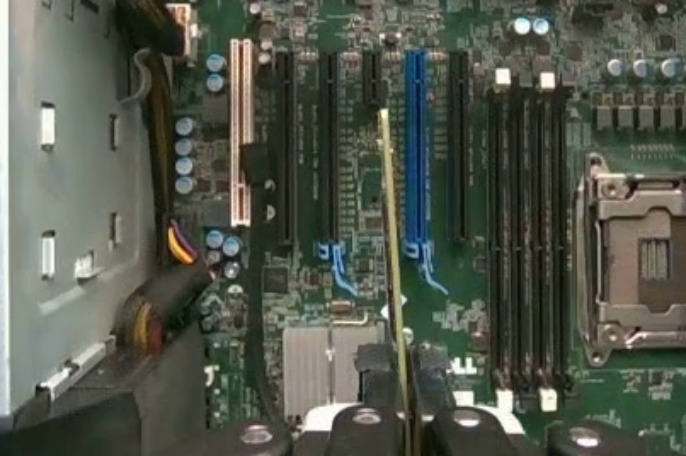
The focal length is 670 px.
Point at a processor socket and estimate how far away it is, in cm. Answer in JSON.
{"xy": [652, 257], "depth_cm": 32.3}
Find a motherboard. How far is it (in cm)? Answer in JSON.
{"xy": [618, 257], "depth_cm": 32.2}
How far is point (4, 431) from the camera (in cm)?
17.2
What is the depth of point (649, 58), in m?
0.327
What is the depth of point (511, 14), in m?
0.325
